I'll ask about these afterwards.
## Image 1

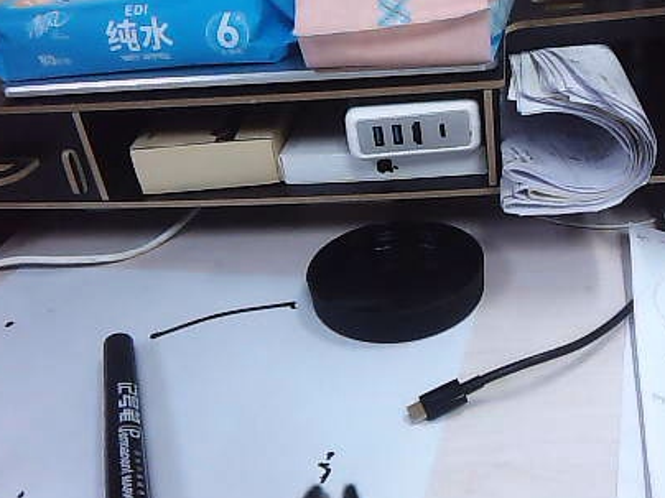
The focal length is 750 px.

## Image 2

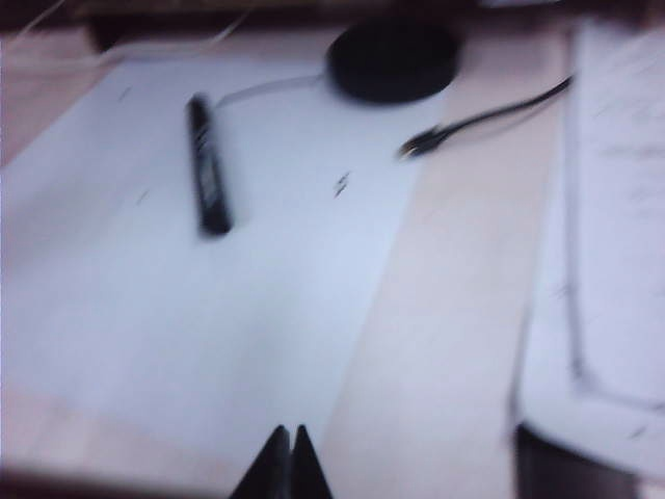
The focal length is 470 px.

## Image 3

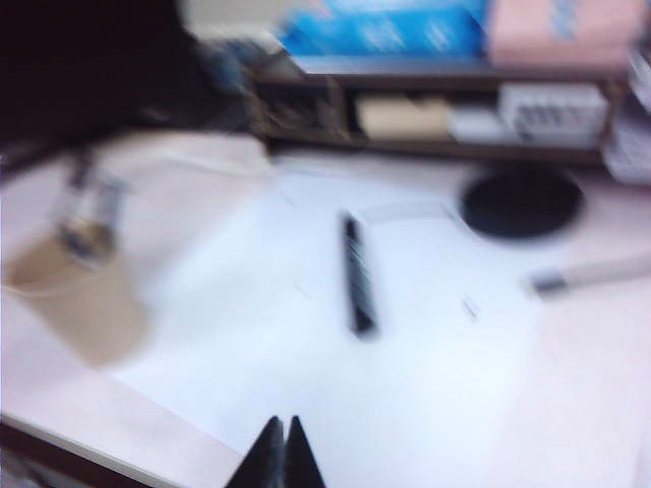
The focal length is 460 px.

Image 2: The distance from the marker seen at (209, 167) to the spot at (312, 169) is sixty-three millimetres.
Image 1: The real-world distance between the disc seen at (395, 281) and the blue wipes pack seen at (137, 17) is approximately two hundred nine millimetres.
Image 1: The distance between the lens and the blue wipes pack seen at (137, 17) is four hundred thirty-one millimetres.
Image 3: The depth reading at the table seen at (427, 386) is two hundred eighty-seven millimetres.
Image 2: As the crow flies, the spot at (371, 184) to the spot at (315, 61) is one hundred sixty-four millimetres.
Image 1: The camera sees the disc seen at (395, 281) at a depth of four hundred fifteen millimetres.
